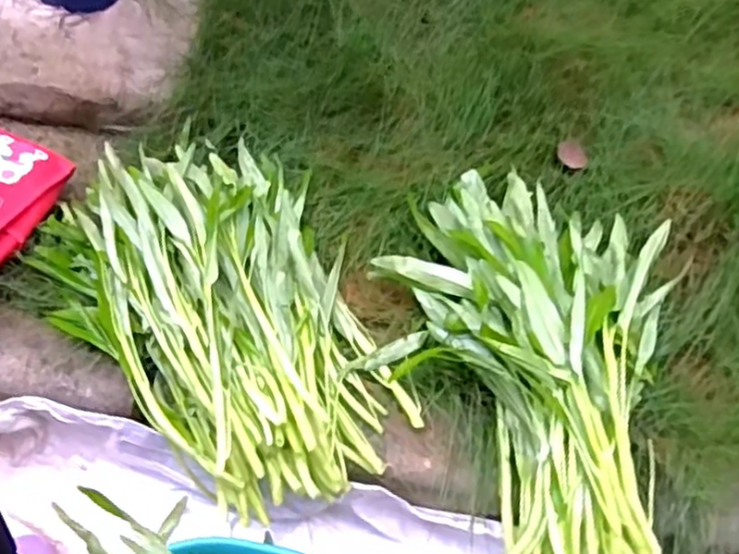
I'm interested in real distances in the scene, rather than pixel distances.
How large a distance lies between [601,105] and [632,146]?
0.264 ft

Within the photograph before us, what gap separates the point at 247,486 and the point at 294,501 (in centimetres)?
7.8

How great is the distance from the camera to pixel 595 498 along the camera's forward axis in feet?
2.210

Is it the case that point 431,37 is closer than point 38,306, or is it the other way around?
point 38,306

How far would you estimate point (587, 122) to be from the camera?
1.089 meters

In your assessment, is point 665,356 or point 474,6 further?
point 474,6

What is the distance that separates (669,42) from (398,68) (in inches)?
15.40

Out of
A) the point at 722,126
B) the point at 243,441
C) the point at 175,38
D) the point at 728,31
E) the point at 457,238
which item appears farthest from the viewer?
the point at 728,31

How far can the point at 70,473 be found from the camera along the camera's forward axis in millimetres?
775

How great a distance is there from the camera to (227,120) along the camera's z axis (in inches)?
36.68

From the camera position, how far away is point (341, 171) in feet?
3.036

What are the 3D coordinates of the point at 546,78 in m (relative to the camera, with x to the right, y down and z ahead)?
(0.229, -0.266, 1.064)

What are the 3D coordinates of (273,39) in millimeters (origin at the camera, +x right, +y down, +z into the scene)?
(-138, -328, 1019)

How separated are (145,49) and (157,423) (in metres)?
0.539

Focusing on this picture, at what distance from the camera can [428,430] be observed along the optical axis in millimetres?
749

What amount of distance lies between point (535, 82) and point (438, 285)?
1.312ft

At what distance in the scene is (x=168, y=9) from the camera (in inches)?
39.39

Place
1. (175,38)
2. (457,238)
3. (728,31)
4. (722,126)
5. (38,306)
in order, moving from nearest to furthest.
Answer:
1. (38,306)
2. (457,238)
3. (175,38)
4. (722,126)
5. (728,31)

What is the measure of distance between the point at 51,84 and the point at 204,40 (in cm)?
21.5

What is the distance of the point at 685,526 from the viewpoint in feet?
2.392

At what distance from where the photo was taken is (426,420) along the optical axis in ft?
2.457

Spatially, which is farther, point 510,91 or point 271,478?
point 510,91

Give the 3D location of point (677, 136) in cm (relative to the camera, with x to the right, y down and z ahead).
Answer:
(38.7, -17.8, 104.2)
